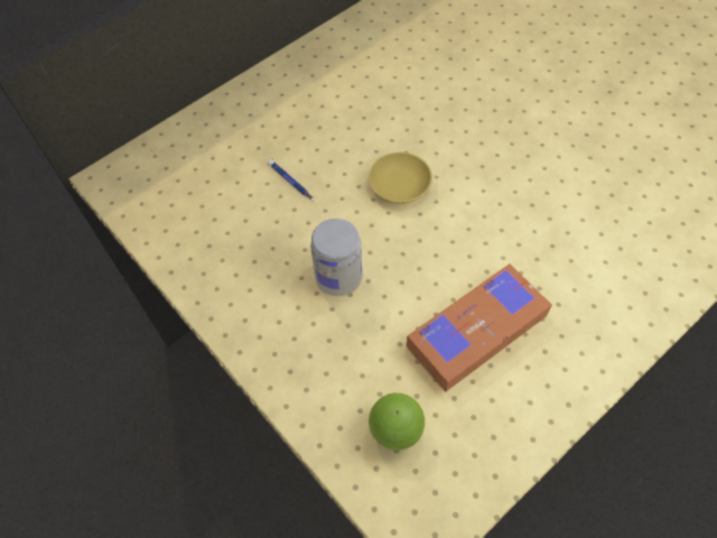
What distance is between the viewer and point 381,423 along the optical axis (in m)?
0.836

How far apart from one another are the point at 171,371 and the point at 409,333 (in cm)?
89.6

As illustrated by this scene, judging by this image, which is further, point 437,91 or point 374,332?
point 437,91

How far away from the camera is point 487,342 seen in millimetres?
914

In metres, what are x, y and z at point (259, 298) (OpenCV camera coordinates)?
(-0.148, 0.044, 0.998)

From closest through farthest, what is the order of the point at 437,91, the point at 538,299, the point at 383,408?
the point at 383,408 → the point at 538,299 → the point at 437,91

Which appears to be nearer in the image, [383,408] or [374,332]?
[383,408]

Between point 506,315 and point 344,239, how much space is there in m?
0.248

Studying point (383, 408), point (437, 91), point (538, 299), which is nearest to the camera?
point (383, 408)

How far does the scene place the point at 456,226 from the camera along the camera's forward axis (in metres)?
1.056

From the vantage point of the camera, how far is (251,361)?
94.7 centimetres

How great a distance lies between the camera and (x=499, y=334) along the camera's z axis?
3.018 feet

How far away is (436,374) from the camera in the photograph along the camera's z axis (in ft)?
2.983

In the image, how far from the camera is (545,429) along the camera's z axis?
0.890 metres

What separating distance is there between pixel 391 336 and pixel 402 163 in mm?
309

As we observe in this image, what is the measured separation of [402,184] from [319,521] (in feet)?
2.641

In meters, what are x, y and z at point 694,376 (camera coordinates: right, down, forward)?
(0.803, 0.256, 1.633)

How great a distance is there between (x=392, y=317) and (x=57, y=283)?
1.193m

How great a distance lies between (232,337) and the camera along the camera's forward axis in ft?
3.169

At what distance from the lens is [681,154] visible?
3.677 feet

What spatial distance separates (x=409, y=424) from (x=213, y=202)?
0.496 meters

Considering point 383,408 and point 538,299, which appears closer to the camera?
point 383,408

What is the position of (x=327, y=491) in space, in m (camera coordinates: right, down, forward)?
(-0.040, 0.285, 0.861)
